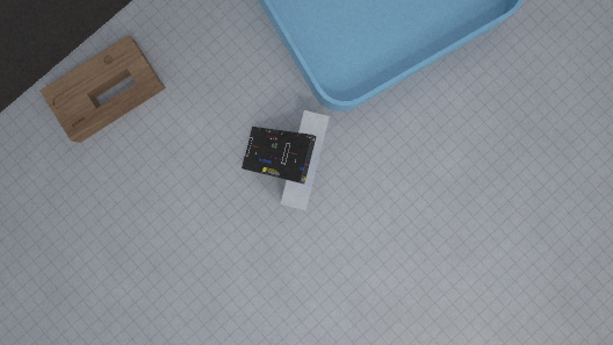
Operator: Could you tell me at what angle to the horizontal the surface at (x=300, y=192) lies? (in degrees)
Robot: 0
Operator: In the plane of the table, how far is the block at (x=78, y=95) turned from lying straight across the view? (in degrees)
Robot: 33
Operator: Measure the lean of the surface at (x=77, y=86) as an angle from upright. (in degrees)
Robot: 90
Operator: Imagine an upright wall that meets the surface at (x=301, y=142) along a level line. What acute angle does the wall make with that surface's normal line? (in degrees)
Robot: 41
